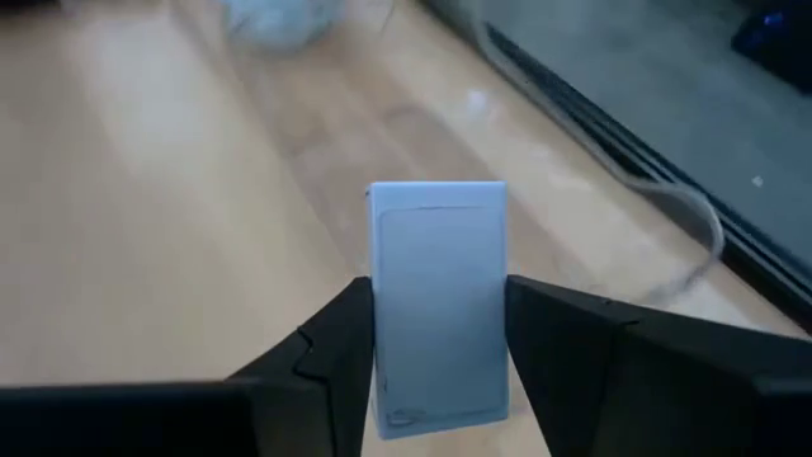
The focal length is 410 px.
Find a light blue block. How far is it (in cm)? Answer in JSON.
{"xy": [438, 249], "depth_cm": 9.8}
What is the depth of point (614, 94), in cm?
188.9
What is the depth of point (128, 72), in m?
0.353
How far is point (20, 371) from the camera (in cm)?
22.3
